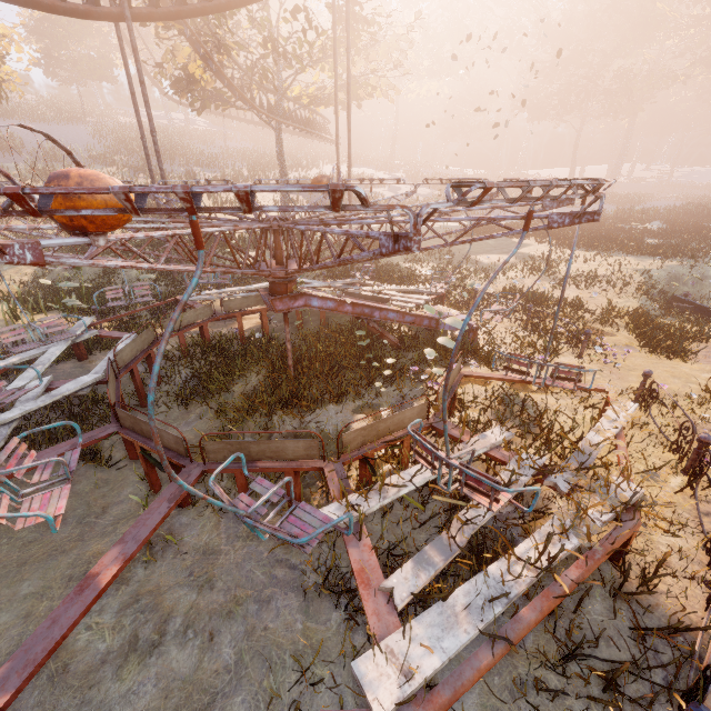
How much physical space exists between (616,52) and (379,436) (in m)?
59.0

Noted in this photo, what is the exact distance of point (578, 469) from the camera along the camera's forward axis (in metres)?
4.29

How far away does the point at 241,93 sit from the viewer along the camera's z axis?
2117 cm

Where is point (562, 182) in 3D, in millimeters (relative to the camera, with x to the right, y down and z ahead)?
(1600, -1334, 2746)

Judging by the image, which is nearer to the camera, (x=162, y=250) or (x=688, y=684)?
(x=688, y=684)

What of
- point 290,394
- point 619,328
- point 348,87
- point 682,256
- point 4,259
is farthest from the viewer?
point 682,256

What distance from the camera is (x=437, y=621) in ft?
9.72

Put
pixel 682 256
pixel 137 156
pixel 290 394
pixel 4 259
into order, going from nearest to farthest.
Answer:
1. pixel 4 259
2. pixel 290 394
3. pixel 682 256
4. pixel 137 156

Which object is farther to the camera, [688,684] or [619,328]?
[619,328]

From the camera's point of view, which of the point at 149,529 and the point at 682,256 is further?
the point at 682,256

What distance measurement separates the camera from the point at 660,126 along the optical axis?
62.9 m

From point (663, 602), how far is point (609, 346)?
285 inches

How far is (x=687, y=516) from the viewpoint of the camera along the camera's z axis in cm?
475

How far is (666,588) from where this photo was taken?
3.93 m

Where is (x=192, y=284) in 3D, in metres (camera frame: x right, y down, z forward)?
(-0.95, -0.41, 2.08)

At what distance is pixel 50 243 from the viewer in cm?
243

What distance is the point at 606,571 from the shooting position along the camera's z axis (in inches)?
162

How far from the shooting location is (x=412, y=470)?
4551 mm

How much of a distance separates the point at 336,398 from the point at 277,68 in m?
26.9

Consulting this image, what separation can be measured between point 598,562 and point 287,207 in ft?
14.1

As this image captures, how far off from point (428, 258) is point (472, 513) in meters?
15.9

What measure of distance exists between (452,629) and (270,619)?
196cm

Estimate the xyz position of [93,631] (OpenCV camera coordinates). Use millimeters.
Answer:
(-2796, 2950, 3799)
